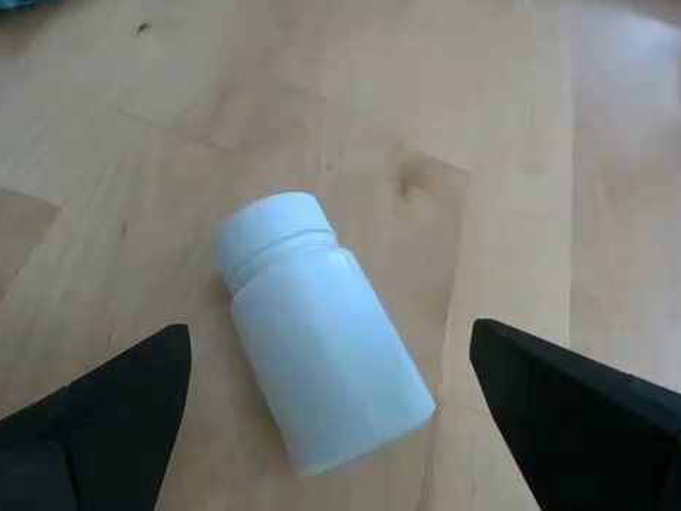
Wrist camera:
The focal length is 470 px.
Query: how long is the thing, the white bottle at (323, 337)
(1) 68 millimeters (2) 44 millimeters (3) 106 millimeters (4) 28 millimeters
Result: 1
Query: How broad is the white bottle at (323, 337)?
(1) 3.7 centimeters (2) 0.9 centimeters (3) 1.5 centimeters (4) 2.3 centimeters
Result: 1
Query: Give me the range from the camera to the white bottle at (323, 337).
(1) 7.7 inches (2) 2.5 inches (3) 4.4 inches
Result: 3
